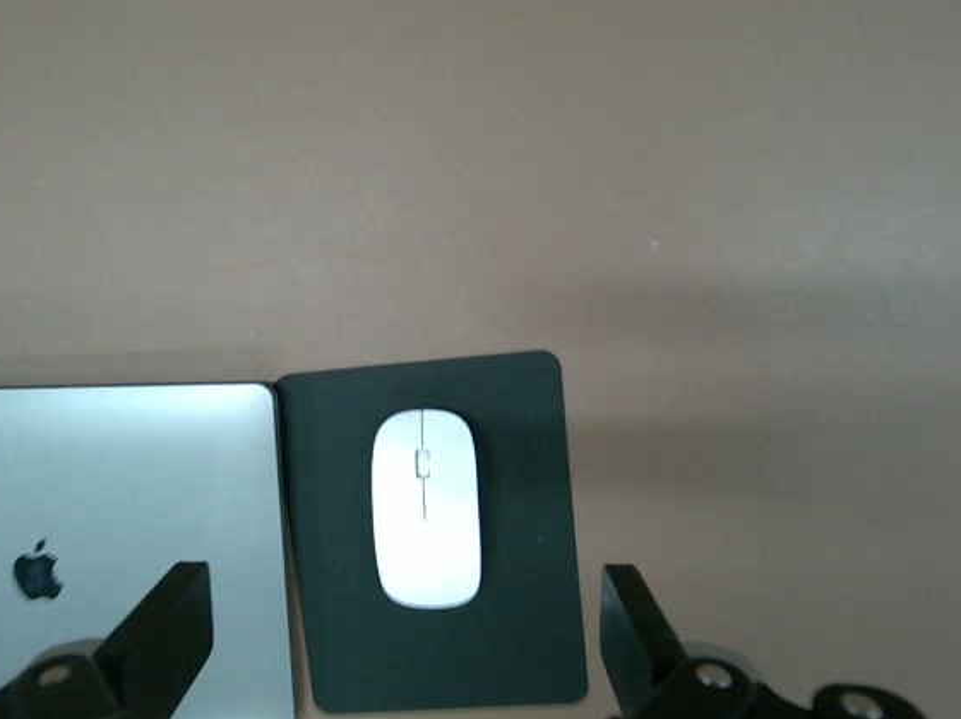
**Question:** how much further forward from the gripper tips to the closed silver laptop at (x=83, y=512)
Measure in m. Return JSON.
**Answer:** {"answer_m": 0.215}

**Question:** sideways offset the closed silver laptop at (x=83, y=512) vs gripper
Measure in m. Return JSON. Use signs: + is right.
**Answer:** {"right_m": -0.202}

